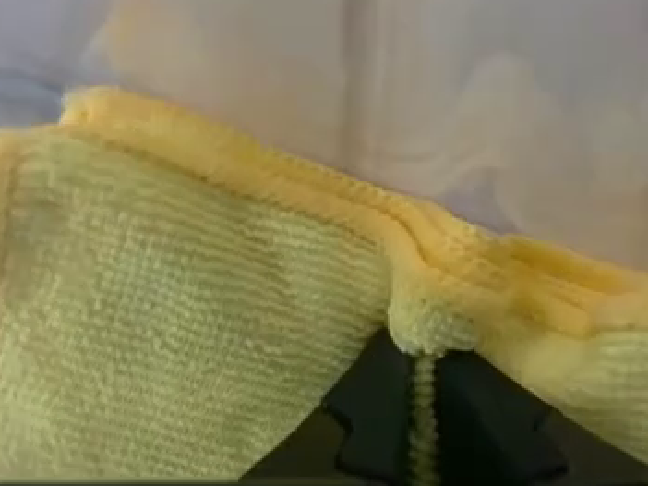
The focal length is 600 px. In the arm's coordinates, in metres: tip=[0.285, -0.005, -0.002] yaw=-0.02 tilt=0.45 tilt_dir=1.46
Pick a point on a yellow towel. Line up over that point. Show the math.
Yellow towel: at (434, 320)
Spot straight below the gripper: (416, 358)
Gap right in the image ≈ 0.001 m
Gap up in the image ≈ 0.007 m
Image right, in the arm's axes = (cos(yaw), sin(yaw)) = (cos(-0.02), sin(-0.02)) = (1.000, -0.020)
Image up, in the arm's axes = (-sin(yaw), cos(yaw)) = (0.020, 1.000)
Move = gap right × image right + gap up × image up = 0.001 × (1.000, -0.020) + 0.007 × (0.020, 1.000) = (0.001, 0.007) m
Target = tip + move = (0.285, -0.005) + (0.001, 0.007) = (0.286, 0.002) m
Distance to move = √(0.001² + 0.007²) = 0.007 m
Lined up before moving (within 0.02 m)? 0.007 < 0.02, so yes
